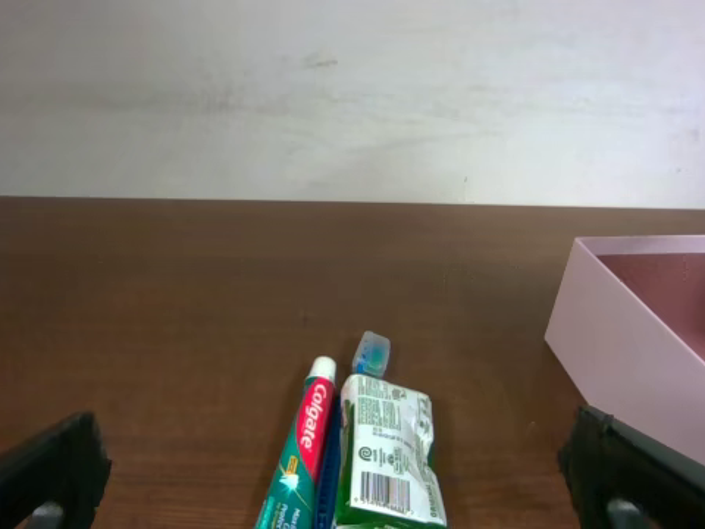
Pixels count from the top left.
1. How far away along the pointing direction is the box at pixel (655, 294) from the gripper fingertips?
about 25.0 centimetres
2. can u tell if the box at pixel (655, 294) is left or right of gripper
right
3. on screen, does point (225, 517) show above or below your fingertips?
below
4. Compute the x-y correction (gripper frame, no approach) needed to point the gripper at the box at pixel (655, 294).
24.6 centimetres right and 11.0 centimetres down
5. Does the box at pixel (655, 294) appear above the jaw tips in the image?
yes
